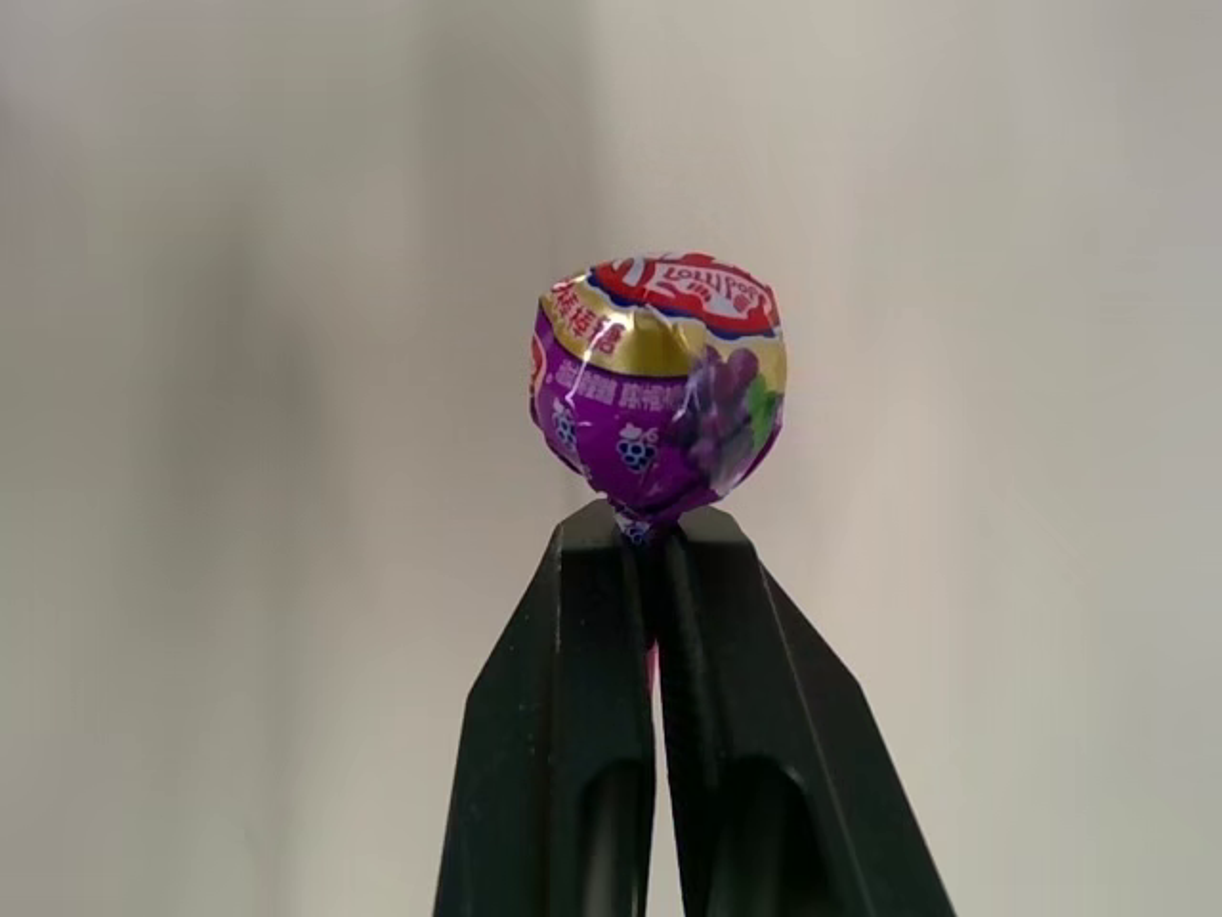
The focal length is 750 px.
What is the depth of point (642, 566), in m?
0.08
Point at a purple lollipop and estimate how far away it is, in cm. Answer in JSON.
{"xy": [659, 390], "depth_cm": 7.3}
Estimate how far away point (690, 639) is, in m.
0.07
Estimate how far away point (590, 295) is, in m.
0.08
